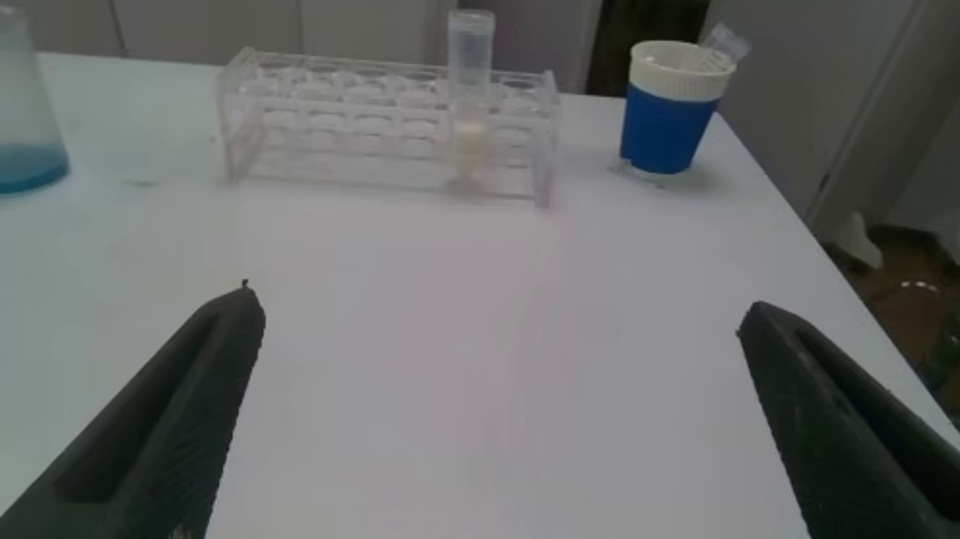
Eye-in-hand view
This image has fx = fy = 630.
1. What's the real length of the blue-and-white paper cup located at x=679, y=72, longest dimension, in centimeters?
Approximately 10.0cm.
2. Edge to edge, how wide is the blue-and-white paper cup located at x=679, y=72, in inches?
Probably around 2.4in.
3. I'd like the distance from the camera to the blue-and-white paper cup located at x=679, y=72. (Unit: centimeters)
44.8cm from the camera.
